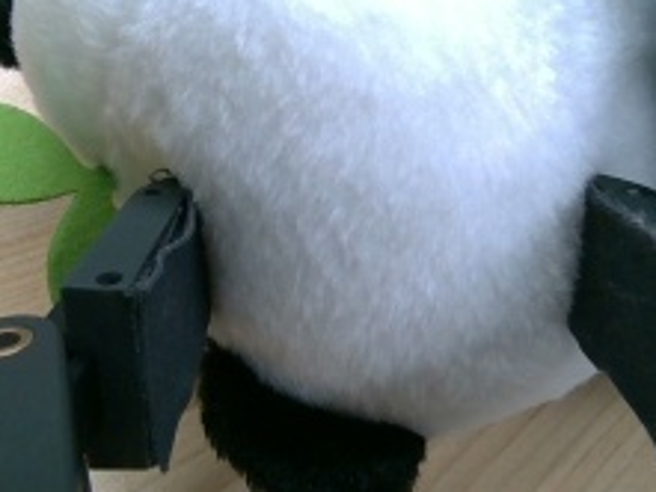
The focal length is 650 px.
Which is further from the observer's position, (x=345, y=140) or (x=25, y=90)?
(x=25, y=90)

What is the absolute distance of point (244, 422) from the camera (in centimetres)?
9.7

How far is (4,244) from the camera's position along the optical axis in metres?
0.159

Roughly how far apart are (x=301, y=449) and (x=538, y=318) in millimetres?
45

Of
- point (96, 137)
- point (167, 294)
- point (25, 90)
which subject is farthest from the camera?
point (25, 90)

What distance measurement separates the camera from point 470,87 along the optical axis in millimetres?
89

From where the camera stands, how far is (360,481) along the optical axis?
0.347 ft

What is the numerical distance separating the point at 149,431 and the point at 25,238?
0.106 metres

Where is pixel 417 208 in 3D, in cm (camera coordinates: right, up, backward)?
(1.3, 0.5, -9.3)

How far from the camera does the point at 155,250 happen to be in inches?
2.98

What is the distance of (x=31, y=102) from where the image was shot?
18.7 centimetres

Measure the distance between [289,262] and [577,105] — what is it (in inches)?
1.71

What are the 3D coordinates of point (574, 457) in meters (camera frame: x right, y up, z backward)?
(0.062, -0.054, -0.166)

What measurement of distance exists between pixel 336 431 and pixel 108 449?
43 mm

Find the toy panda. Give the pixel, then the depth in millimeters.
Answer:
(348, 108), 78 millimeters

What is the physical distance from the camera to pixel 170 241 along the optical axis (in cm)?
8.0

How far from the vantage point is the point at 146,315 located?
70 millimetres

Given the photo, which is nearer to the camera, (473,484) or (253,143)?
(253,143)
